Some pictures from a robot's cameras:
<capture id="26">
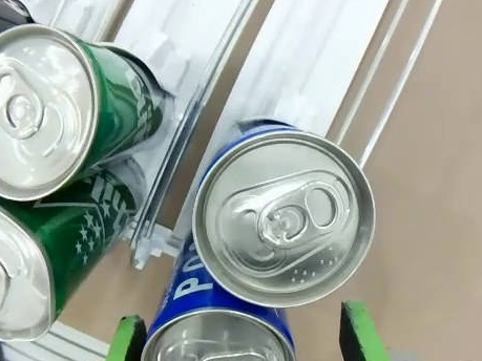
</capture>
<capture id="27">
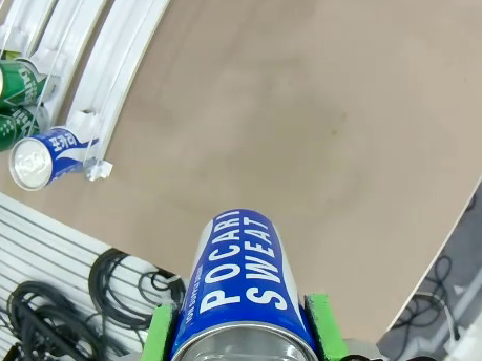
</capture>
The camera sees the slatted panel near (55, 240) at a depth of 66.1 centimeters.
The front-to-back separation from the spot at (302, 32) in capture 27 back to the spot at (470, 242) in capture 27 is 110.2 centimeters.
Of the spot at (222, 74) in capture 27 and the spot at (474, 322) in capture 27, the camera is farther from the spot at (474, 322) in capture 27.
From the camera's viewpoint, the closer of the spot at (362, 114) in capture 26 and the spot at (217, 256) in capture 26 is the spot at (217, 256) in capture 26.
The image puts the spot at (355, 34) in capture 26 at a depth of 22.2 centimeters.
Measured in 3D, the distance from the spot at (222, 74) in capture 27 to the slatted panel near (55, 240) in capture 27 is 46.0 centimeters.
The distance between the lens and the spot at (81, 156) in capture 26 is 9.8 centimeters.
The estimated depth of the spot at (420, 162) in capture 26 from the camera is 24.4 centimeters.
